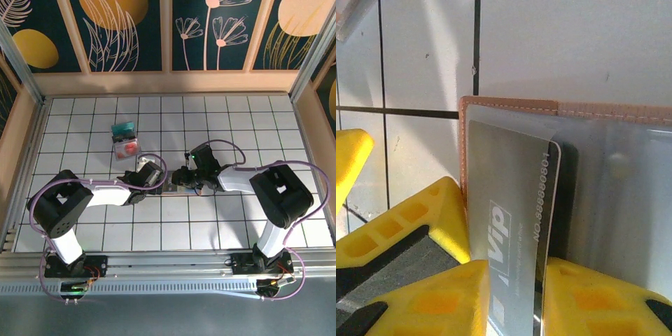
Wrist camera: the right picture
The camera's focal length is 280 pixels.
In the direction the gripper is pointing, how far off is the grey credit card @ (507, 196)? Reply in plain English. For the fingertips to be even with the grey credit card @ (507, 196), the arm must advance 1.3 centimeters.
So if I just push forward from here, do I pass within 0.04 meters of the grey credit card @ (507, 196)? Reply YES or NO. YES.
